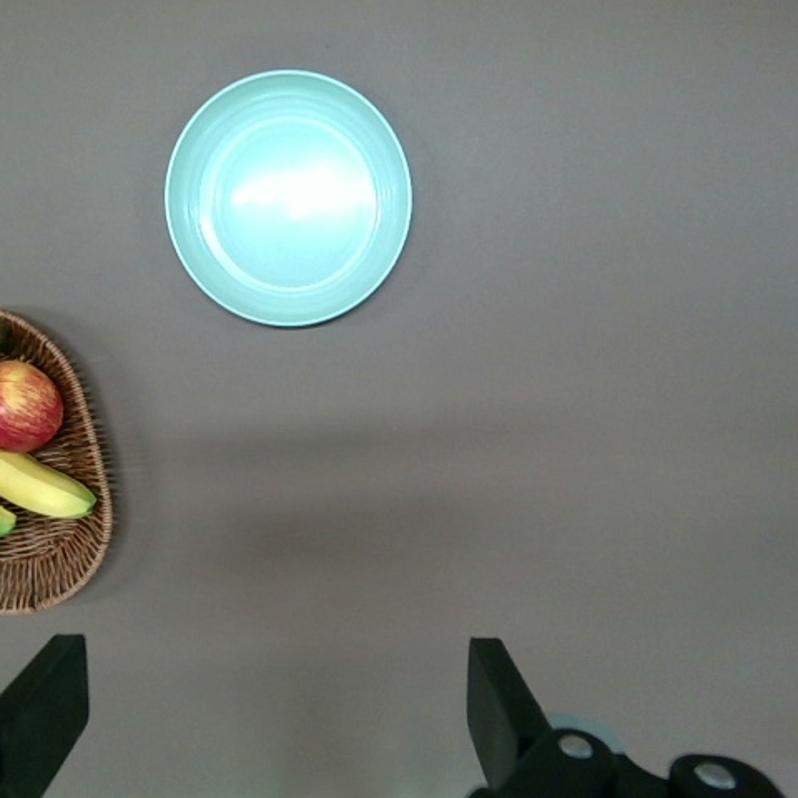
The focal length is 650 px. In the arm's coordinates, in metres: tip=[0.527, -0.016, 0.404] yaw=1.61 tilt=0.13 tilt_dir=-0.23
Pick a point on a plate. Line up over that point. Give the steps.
Plate: pixel (288, 187)
Spot straight below the gripper: (325, 378)
Offset right in the picture ≈ -0.028 m
Offset up in the picture ≈ 0.160 m
Picture right, in the arm's axes = (cos(yaw), sin(yaw)) = (cos(1.61), sin(1.61)) = (-0.039, 0.999)
Picture up, in the arm's axes = (-sin(yaw), cos(yaw)) = (-0.999, -0.039)
Move = offset right × picture right + offset up × picture up = -0.028 × (-0.039, 0.999) + 0.160 × (-0.999, -0.039) = (-0.159, -0.034) m
Goal = tip + move = (0.527, -0.016) + (-0.159, -0.034) = (0.368, -0.050) m
Length of the move = √((-0.159)² + (-0.034)²) = 0.163 m
Already lined up (within 0.02 m)? 0.163 ≥ 0.02, so no
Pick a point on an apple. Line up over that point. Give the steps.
Apple: pixel (10, 408)
Spot straight below the gripper: (325, 378)
Offset right in the picture ≈ -0.250 m
Offset up in the picture ≈ -0.010 m
Picture right, in the arm's axes = (cos(yaw), sin(yaw)) = (cos(1.61), sin(1.61)) = (-0.039, 0.999)
Picture up, in the arm's axes = (-sin(yaw), cos(yaw)) = (-0.999, -0.039)
Move = offset right × picture right + offset up × picture up = -0.250 × (-0.039, 0.999) + (-0.010) × (-0.999, -0.039) = (0.020, -0.249) m
Goal = tip + move = (0.527, -0.016) + (0.020, -0.249) = (0.547, -0.265) m
Length of the move = √(0.020² + (-0.249)²) = 0.250 m
Already lined up (within 0.02 m)? 0.250 ≥ 0.02, so no
